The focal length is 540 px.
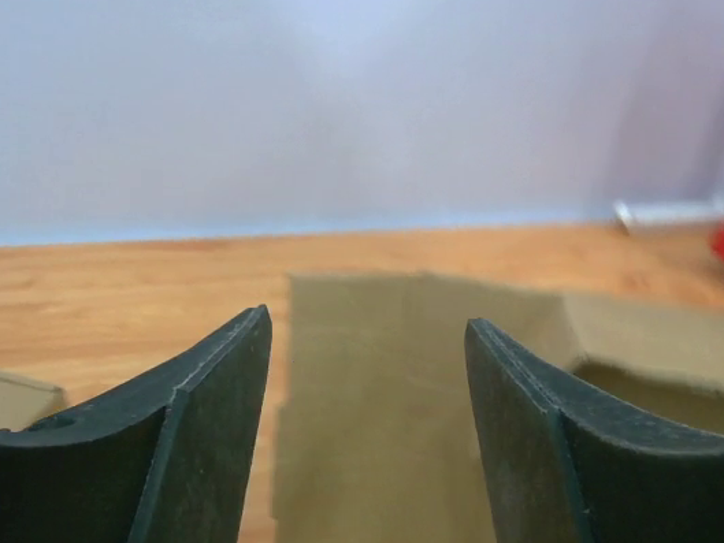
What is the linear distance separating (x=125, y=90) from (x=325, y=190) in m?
0.245

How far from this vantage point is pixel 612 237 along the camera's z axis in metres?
0.684

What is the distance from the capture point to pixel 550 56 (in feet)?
2.029

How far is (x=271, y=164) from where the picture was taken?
2.064 ft

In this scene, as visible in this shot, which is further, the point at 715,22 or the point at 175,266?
the point at 715,22

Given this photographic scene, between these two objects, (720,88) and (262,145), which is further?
(720,88)

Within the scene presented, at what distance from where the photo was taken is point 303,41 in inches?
22.23

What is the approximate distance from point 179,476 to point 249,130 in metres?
0.562

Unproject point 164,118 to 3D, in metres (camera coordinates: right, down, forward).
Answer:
(-0.215, -0.167, 0.580)

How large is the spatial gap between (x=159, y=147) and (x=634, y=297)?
21.40 inches

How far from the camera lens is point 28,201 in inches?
23.54

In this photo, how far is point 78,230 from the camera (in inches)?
24.63

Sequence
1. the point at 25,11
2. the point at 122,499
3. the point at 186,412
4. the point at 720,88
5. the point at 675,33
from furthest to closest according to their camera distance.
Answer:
the point at 720,88, the point at 675,33, the point at 25,11, the point at 186,412, the point at 122,499

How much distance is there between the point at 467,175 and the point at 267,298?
30.9cm

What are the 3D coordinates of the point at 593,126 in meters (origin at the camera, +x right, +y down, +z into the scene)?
(0.296, -0.186, 0.673)

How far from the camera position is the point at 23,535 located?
2.07 inches

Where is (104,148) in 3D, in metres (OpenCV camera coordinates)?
(-0.283, -0.136, 0.585)

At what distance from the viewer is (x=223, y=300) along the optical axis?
20.91 inches

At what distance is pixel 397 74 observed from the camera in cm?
60.1

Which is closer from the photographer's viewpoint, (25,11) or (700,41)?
(25,11)

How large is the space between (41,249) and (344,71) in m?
0.397

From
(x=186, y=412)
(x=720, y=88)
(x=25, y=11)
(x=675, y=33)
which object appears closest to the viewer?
(x=186, y=412)

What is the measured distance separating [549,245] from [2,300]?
0.601 m
